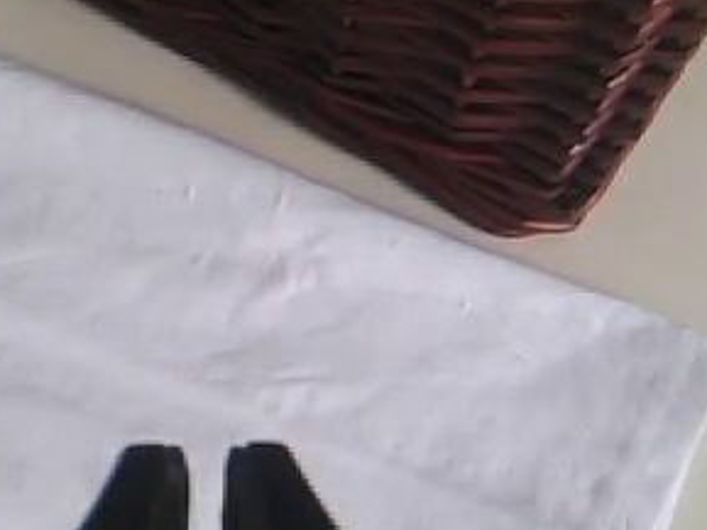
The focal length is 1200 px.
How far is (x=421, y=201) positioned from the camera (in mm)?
452

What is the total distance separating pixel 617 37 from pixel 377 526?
0.17m

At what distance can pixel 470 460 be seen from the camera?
1.355 feet

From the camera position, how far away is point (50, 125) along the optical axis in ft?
1.48

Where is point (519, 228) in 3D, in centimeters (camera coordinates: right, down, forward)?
(5.9, -1.3, 44.2)

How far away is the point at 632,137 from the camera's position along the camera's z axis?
404mm

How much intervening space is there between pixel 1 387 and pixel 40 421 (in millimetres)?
19

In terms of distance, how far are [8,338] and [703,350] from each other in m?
0.24

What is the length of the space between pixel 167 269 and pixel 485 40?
14.3 centimetres

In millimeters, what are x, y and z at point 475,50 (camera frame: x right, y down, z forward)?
(37, -65, 370)

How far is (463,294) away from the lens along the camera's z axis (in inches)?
17.22

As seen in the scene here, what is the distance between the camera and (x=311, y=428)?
16.27 inches

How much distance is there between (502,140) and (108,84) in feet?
0.51

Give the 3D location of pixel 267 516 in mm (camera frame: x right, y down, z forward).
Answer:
(-7, 21, 100)

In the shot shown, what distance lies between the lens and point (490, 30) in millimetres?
362

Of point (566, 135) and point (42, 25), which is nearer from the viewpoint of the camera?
point (566, 135)

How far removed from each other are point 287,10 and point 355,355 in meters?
0.12

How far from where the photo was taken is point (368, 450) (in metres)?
0.41

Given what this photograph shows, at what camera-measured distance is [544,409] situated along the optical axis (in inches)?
16.67
